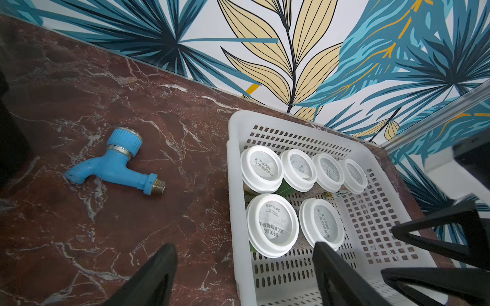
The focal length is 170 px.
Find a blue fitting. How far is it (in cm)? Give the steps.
Location: (114, 164)
Edges: (114, 183), (123, 127)
Size in the image = sqrt((123 - 114)**2 + (183 - 127)**2) = 57 px
Physical size ~ 7.1 cm
Distance from the camera = focal length * physical size / size in the image = 170 * 7.1 / 57 = 21.2 cm
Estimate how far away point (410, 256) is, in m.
0.297
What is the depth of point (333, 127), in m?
0.642
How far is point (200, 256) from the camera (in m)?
0.233
